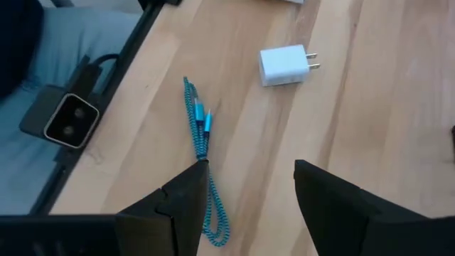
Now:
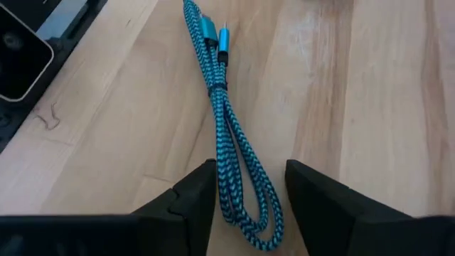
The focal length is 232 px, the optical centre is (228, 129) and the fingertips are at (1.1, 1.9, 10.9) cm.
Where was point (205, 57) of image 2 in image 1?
[195, 132]
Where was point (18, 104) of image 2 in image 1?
[78, 148]
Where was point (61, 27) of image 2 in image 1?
[98, 84]
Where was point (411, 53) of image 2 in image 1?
[318, 138]
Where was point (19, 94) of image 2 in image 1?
[79, 143]
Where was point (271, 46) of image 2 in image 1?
[238, 122]
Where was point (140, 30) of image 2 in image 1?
[154, 95]
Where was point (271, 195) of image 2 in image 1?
[224, 220]
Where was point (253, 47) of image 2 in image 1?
[227, 120]
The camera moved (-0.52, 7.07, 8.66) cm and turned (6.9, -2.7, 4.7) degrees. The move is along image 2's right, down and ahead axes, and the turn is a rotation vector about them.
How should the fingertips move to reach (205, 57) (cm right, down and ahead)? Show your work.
Match in image 1: (195, 132)
Lens distortion: small
Corrected for the turn = (195, 132) rotated by (-6.9, 2.7, -4.7) degrees = (207, 162)
Shift in y = 162 − 57 = 105 px
Pixels from centre = 162 − 129 = 33 px
Depth = (focal length × move down − pixels from centre × move ahead) / shift = (232 × 7.07 − 33 × 8.66) / 105 = (1640.24 − 285.78) / 105 = 1354.46 / 105 = 12.9 cm
Right of the camera = (x − centre x) × depth / focal length = (205 − 228) × 12.9 / 232 = -1.3 cm
Down from the camera = (y − centre y) × depth / focal length = (57 − 129) × 12.9 / 232 = -4.0 cm
Offset = (right, down, depth) − fingertips = (-1.3, -4.0, 12.9) − (1.1, 1.9, 10.9) = (-2.4, -5.9, 2.0) cm
Between the fingers? no
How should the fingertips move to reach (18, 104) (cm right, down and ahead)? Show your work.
Match in image 1: (78, 148)
Lens distortion: small
Corrected for the turn = (78, 148) rotated by (-6.9, 2.7, -4.7) degrees = (93, 187)
Shift in y = 187 − 104 = 83 px
Pixels from centre = 187 − 129 = 58 px
Depth = (focal length × move down − pixels from centre × move ahead) / shift = (232 × 7.07 − 58 × 8.66) / 83 = (1640.24 − 502.28) / 83 = 1137.96 / 83 = 13.7 cm
Right of the camera ≈ -12.6 cm
Down from the camera ≈ -1.5 cm
Offset = (right, down, depth) − fingertips = (-12.6, -1.5, 13.7) − (1.1, 1.9, 10.9) = (-13.7, -3.4, 2.8) cm
Between the fingers? no
